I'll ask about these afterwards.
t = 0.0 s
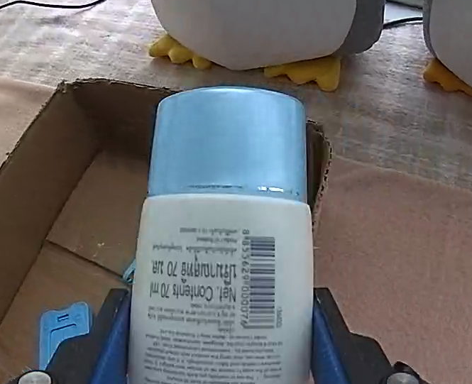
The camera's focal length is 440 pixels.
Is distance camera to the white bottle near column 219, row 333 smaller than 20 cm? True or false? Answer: True.
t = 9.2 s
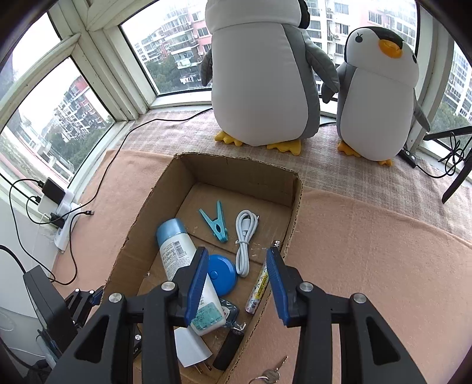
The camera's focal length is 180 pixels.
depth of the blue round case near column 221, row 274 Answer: Approx. 19.3 cm.
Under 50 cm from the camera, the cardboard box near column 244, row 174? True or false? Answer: True.
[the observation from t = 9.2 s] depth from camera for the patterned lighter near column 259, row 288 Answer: Approx. 17.5 cm.
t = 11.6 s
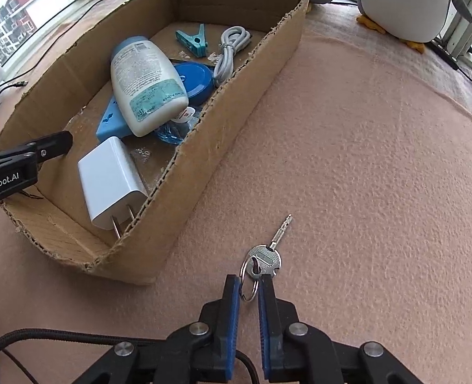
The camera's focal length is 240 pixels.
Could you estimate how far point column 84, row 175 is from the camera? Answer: Approx. 12.8 cm.
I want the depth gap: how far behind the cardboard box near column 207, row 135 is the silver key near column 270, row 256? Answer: Approx. 2.6 cm.
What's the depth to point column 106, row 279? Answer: Approx. 13.1 cm.
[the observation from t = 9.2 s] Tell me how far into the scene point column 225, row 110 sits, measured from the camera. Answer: Approx. 25.0 cm.
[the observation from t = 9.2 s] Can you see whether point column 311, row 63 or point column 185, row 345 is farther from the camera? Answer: Point column 311, row 63.
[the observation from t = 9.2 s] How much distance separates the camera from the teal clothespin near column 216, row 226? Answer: Approx. 22.2 cm.
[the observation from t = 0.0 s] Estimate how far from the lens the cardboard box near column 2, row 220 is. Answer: Approx. 22.2 cm.
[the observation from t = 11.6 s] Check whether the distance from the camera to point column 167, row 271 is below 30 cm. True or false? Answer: True.
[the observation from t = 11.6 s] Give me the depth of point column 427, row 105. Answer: Approx. 17.6 cm.
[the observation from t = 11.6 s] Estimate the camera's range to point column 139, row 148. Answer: Approx. 16.3 cm.
